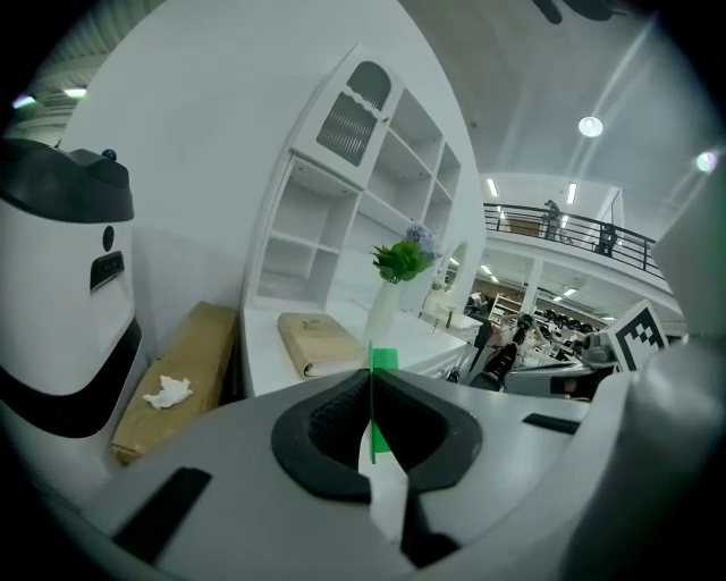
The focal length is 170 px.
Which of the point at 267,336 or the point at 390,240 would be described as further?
the point at 390,240

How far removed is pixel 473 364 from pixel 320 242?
278.9cm

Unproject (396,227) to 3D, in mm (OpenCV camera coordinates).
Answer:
(189, -367, 989)

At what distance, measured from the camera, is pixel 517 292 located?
13.839 feet

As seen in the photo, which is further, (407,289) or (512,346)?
(512,346)

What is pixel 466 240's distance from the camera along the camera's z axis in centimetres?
192.4

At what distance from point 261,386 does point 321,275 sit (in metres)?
0.528

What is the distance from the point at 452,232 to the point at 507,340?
1.438 m

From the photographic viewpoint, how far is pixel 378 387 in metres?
0.095

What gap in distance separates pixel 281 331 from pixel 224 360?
0.192 meters

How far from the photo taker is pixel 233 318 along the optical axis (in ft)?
1.771

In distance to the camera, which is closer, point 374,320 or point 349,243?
point 374,320

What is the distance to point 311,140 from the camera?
16.44 inches

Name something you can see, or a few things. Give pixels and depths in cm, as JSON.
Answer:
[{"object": "packet", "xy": [386, 359], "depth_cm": 11.9}]

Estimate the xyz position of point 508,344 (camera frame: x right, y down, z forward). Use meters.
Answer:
(1.627, 0.634, 1.558)

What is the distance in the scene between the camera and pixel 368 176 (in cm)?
57.4

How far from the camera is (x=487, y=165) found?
368.8cm

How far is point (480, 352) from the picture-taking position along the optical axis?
86.24 inches
